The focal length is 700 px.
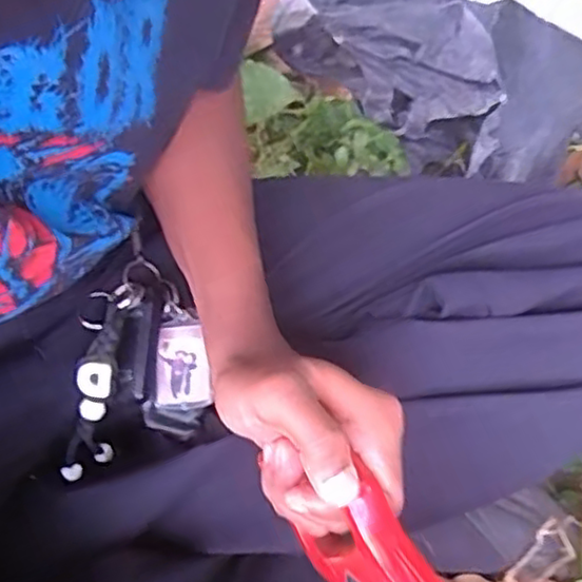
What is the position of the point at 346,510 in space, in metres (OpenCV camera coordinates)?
(0.023, 0.093, 0.288)

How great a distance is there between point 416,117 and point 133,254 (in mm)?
278

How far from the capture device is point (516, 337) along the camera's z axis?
0.365 meters

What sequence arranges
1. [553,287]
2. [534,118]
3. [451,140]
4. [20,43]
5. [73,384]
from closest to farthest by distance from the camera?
[20,43] → [553,287] → [73,384] → [534,118] → [451,140]

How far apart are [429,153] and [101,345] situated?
0.345 metres

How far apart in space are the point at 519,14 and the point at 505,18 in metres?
0.020

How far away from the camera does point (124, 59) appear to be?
0.283 metres

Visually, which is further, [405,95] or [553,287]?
[405,95]

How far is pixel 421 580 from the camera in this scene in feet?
0.891

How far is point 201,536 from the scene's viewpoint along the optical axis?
392 mm

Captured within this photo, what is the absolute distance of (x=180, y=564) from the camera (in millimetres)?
385

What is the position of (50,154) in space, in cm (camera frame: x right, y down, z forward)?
(-10.1, -5.7, 30.6)

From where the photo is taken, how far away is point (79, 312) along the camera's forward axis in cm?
41.9

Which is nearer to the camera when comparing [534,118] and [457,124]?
[534,118]

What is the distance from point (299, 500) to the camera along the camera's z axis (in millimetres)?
297

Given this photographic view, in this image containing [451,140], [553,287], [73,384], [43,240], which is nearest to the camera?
[43,240]

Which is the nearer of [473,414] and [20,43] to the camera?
[20,43]

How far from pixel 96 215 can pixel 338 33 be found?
29.3 cm

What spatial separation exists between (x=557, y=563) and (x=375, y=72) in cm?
39.5

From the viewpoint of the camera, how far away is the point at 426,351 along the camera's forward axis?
37.5 centimetres

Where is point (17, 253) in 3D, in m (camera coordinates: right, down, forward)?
(-0.114, -0.015, 0.302)

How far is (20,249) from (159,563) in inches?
7.40

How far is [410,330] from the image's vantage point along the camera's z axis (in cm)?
37.5
